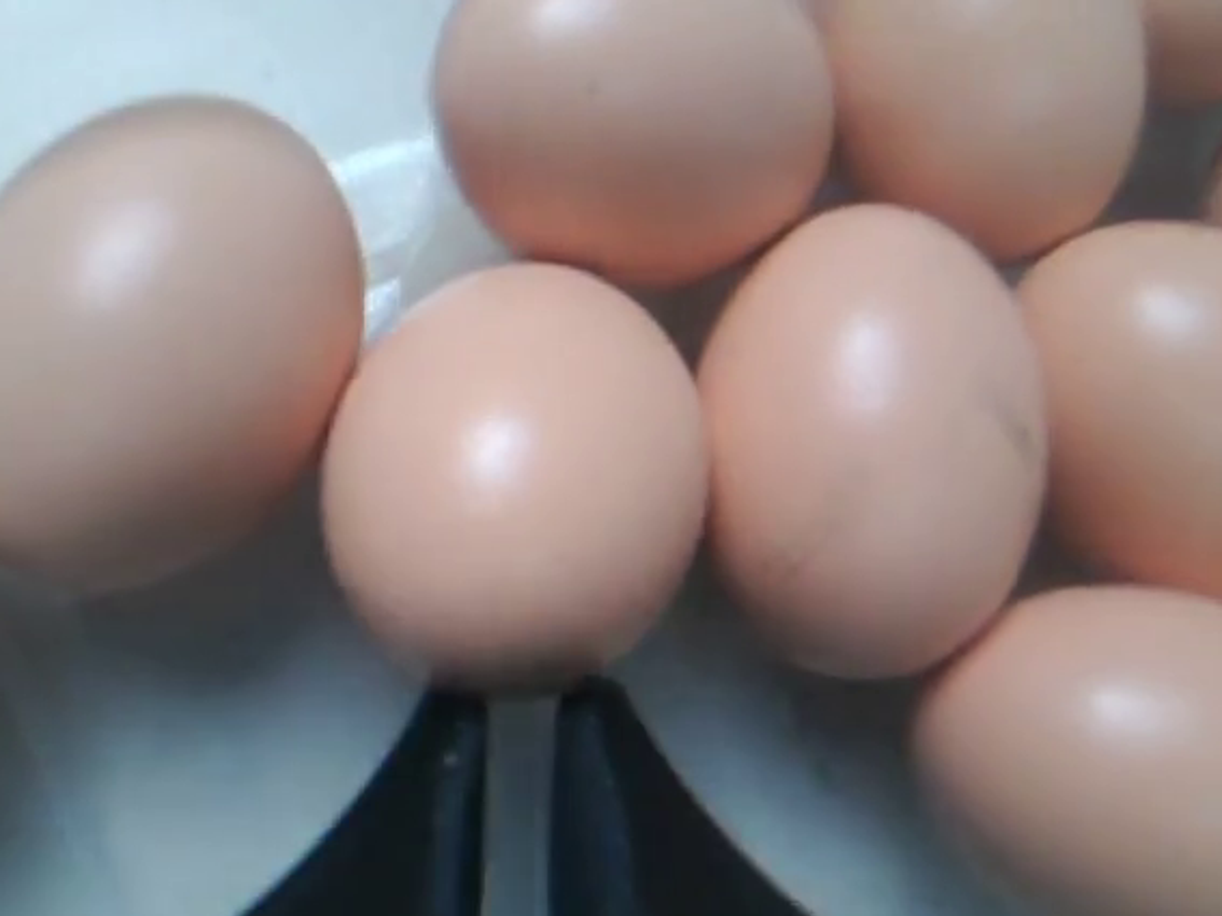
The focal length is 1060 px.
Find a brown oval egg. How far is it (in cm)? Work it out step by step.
Location: (149, 322)
Edges: (40, 574), (242, 107)
Span in pixels = √((242 − 40)² + (574 − 107)²) = 509 px
True span ≈ 5.3 cm
Depth = focal length × true span / span in pixels = 1060 × 5.3 / 509 = 11.0 cm
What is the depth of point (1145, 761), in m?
0.116
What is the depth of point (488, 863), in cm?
7.9
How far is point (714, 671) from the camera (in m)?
0.154
